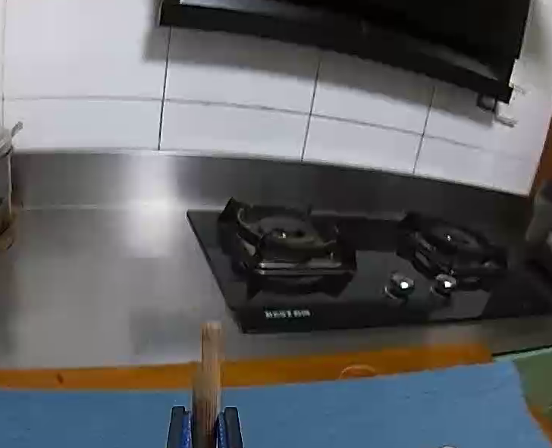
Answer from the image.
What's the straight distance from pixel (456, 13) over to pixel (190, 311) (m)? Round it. roughly 0.90 metres
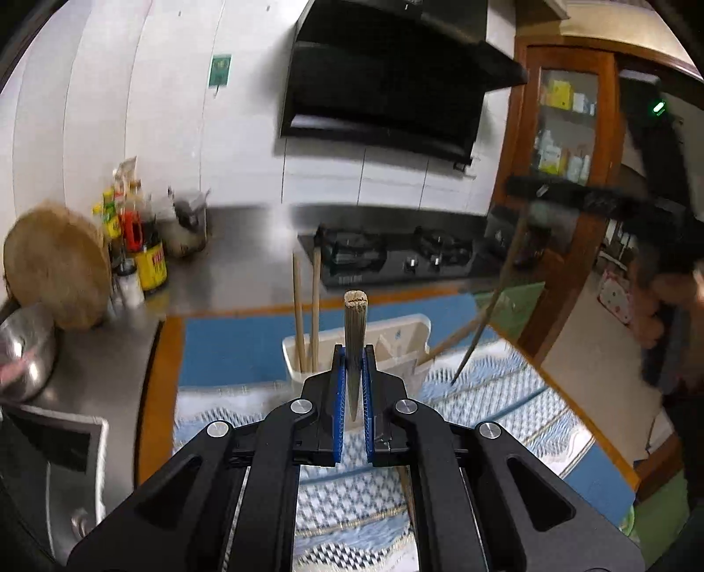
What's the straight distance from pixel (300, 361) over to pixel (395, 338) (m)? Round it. roughly 0.14 metres
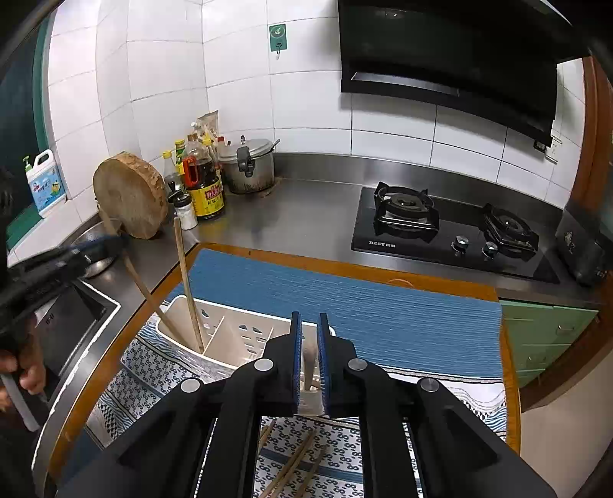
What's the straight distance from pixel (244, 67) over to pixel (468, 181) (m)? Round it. roughly 1.05 metres
